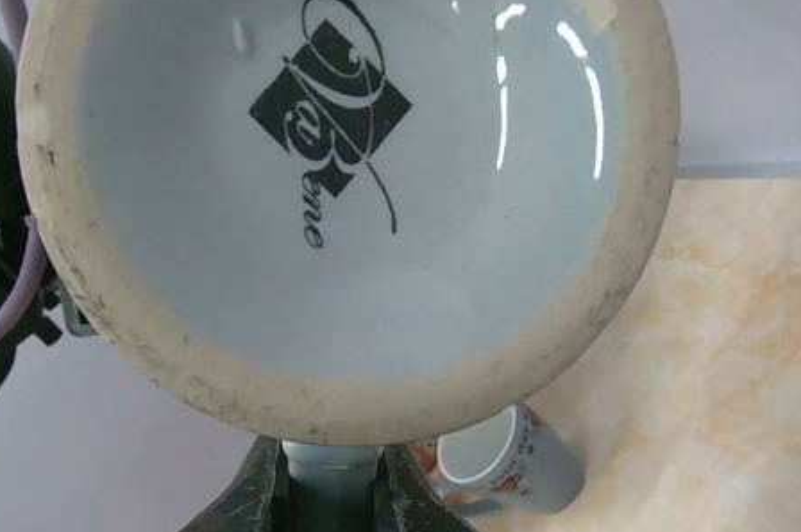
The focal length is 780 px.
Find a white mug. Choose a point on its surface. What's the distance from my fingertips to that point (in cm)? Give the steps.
Where the fingertips would meet: pixel (340, 444), depth ≈ 14.9 cm
White mug: pixel (510, 465), depth ≈ 48.2 cm
Ahead = object depth - fingertip depth = 48.2 - 14.9 = 33.3 cm
Right of the fingertips ≈ 9.7 cm
Down from the fingertips ≈ 5.9 cm
Distance = √(ahead² + right² + down²) = √(33.3² + 9.7² + 5.9²) = 35.2 cm
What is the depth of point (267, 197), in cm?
9.6
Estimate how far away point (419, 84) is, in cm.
9.6
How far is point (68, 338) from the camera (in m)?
0.744
